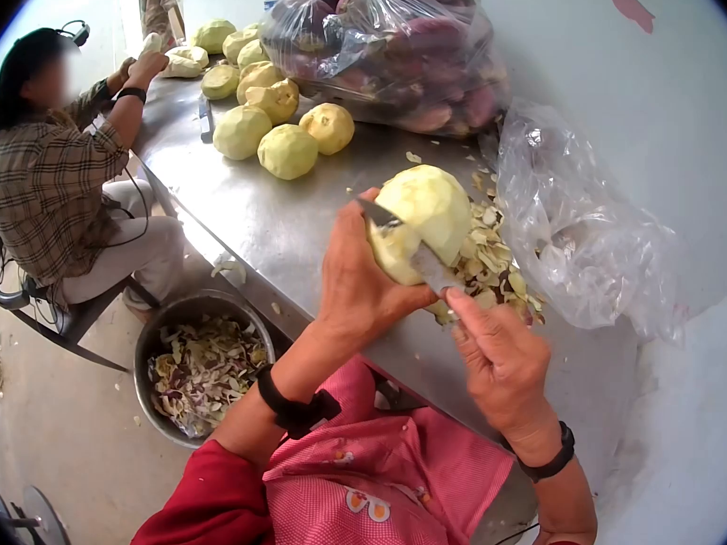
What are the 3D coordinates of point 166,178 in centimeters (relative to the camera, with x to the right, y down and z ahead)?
(-33.4, -16.1, 39.2)

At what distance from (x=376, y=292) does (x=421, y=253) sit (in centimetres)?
5.3

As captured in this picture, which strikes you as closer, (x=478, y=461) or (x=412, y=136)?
(x=478, y=461)

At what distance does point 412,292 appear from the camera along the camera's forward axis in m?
0.25

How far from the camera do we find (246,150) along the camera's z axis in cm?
38.3

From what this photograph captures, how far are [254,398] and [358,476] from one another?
0.738 feet

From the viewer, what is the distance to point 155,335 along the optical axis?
2.972 feet

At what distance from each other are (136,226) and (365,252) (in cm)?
70.0

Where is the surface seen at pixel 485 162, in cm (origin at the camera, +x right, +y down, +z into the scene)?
(23.9, -21.8, 50.8)

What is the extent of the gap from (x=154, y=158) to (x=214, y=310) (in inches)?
32.16

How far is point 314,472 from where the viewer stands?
339 mm

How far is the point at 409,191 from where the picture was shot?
9.23 inches

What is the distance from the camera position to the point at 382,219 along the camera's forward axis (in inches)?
8.41

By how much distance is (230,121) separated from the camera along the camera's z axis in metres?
0.36

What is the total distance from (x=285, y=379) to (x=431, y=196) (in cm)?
20.9

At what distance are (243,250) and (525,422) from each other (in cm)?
35.4

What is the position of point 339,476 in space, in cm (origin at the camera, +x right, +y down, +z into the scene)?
(-3.6, 29.0, 33.9)

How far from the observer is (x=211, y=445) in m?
0.23

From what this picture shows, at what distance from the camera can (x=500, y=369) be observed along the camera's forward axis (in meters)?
0.18
